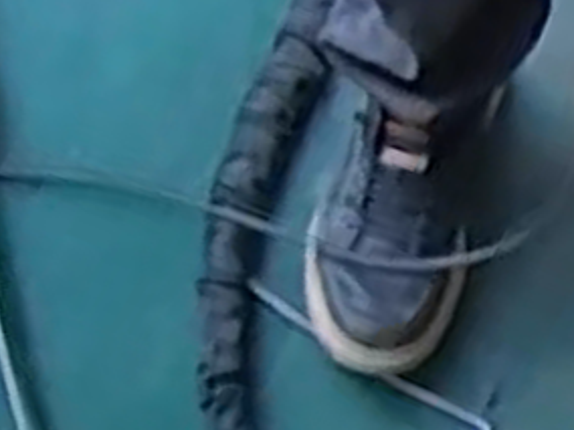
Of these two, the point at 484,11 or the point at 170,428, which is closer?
the point at 484,11

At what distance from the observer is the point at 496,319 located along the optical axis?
1149 mm

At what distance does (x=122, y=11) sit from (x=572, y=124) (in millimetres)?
343

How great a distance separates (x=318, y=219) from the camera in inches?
44.50

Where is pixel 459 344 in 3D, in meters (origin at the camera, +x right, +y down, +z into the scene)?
(0.121, 0.091, 1.140)

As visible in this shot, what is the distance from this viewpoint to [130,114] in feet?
3.851

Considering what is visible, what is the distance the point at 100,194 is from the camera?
1.146 meters

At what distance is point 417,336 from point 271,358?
10.0 centimetres

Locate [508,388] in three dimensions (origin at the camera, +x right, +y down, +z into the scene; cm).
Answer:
(15.4, 12.2, 113.5)

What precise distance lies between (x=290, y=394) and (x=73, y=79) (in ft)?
0.932

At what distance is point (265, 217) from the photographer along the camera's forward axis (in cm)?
115.0

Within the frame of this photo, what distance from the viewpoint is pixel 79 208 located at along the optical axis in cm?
114.2

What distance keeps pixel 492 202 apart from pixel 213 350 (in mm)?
216

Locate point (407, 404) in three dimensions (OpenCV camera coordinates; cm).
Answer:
(8.3, 13.1, 111.3)

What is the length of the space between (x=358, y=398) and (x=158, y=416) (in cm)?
13.9

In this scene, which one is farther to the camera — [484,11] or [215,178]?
[215,178]

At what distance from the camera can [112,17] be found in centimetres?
121.0

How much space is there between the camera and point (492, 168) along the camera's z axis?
1.110m

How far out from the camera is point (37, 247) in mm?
1126

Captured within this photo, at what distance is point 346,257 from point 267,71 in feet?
0.554
